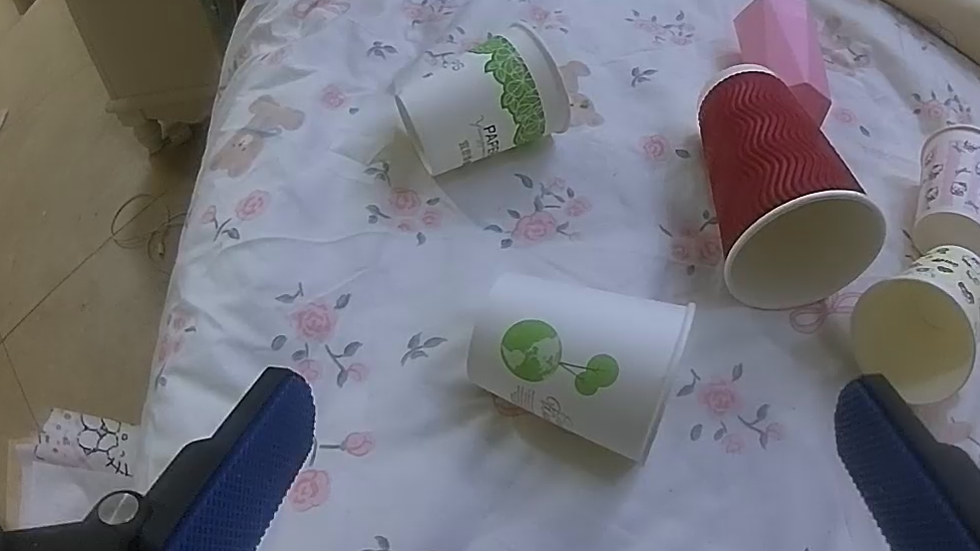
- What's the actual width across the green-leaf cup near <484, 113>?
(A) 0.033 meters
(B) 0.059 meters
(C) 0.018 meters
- (B) 0.059 meters
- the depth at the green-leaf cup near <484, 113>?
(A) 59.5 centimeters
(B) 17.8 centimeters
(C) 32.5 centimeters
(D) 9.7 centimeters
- (C) 32.5 centimeters
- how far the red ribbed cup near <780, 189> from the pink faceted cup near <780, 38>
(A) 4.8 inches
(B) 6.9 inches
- (B) 6.9 inches
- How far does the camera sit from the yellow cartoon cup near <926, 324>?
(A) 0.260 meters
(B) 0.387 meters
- (A) 0.260 meters
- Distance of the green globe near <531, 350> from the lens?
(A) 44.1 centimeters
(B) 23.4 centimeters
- (B) 23.4 centimeters
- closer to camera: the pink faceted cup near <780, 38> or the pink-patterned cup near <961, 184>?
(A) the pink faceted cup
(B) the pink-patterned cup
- (B) the pink-patterned cup
